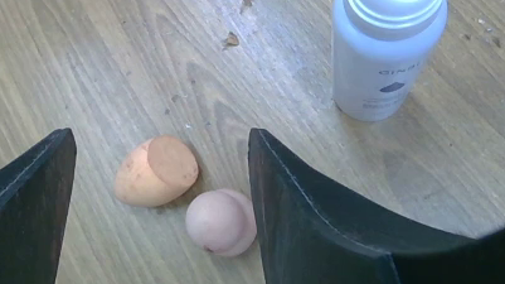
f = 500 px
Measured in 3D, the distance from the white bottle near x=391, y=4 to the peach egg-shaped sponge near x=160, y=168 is 171 mm.
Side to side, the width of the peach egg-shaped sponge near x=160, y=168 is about 54 mm.
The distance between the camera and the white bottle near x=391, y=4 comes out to 167 mm.
